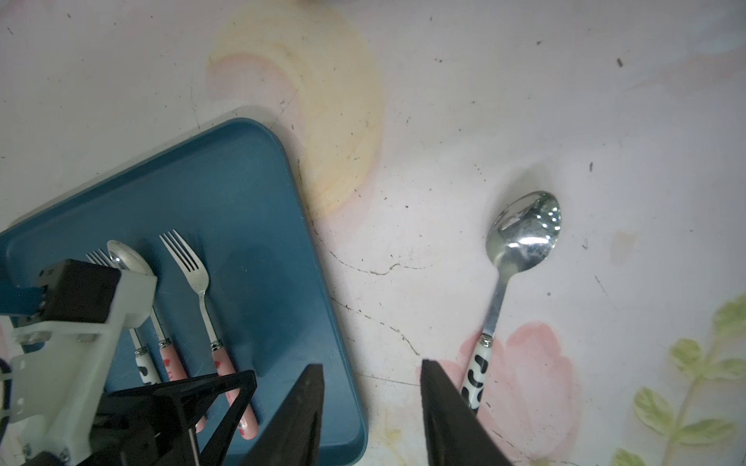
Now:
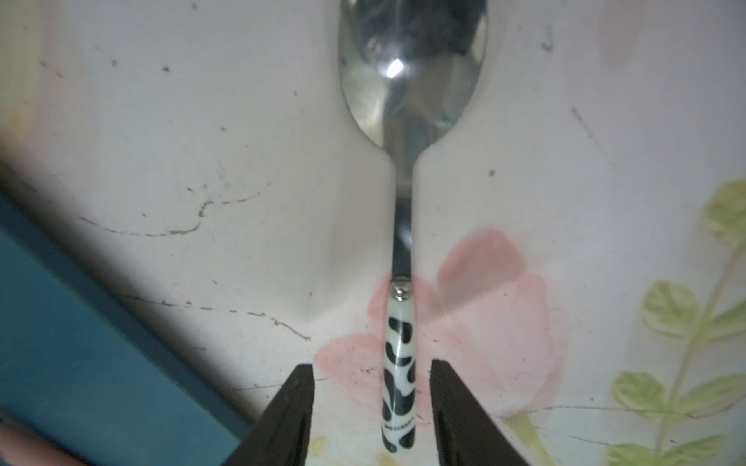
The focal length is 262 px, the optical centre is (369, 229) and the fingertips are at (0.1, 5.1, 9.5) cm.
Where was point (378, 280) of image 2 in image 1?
[471, 333]
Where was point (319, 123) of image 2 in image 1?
[467, 247]
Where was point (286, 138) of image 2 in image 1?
[448, 248]
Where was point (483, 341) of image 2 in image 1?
[526, 392]
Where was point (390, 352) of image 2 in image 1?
[471, 376]
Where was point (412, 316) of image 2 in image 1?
[489, 359]
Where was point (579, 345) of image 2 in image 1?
[590, 417]
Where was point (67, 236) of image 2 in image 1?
[319, 258]
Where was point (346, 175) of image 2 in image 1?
[473, 273]
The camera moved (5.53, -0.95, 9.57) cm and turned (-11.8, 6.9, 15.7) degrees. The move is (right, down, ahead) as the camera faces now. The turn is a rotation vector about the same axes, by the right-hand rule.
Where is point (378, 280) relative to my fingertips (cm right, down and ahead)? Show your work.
In image 1: (471, 333)
Lens distortion: small
Without the rotation = (471, 333) rotated by (11.8, -6.9, -15.7) degrees = (448, 248)
Disparity in x = 448 - 378 = 70 px
Pixels from centre = 448 - 369 = 79 px
Depth = (focal length * move right - pixels from centre * move ahead) / disparity = (262 * 5.53 - 79 * 9.57) / 70 = (1448.86 - 756.03) / 70 = 692.83 / 70 = 9.9 cm
Right of the camera = (x - centre x) * depth / focal length = (378 - 369) * 9.9 / 262 = 0.3 cm
Down from the camera = (y - centre y) * depth / focal length = (280 - 229) * 9.9 / 262 = 1.9 cm
From the fingertips = (right, down, depth) - fingertips = (0.3, 1.9, 9.9) - (0.1, 5.1, 9.5) = (0.2, -3.2, 0.4) cm
Between the fingers? no
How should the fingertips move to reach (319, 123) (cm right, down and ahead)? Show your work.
In image 1: (467, 247)
Lens distortion: small
Without the rotation = (467, 247) rotated by (11.8, -6.9, -15.7) degrees = (428, 171)
Disparity in x = 428 - 319 = 109 px
Pixels from centre = 428 - 369 = 59 px
Depth = (focal length * move right - pixels from centre * move ahead) / disparity = (262 * 5.53 - 59 * 9.57) / 109 = (1448.86 - 564.63) / 109 = 884.23 / 109 = 8.1 cm
Right of the camera ~ -1.6 cm
Down from the camera ~ -3.1 cm
From the fingertips = (right, down, depth) - fingertips = (-1.6, -3.1, 8.1) - (0.1, 5.1, 9.5) = (-1.7, -8.2, -1.4) cm
Between the fingers? no
